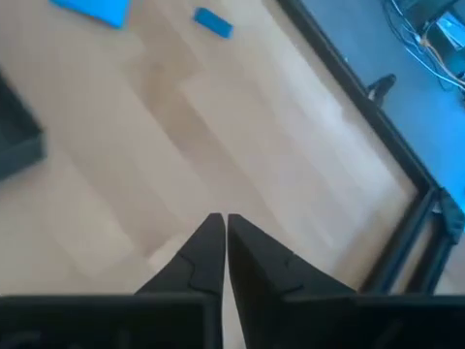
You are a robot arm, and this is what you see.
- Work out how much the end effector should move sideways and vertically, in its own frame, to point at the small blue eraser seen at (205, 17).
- 0.006 m to the left, 0.103 m up
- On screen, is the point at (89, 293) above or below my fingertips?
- below
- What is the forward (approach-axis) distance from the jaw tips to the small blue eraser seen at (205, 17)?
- 0.345 m
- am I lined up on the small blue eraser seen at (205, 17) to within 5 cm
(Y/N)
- N
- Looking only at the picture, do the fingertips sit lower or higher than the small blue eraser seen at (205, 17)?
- lower
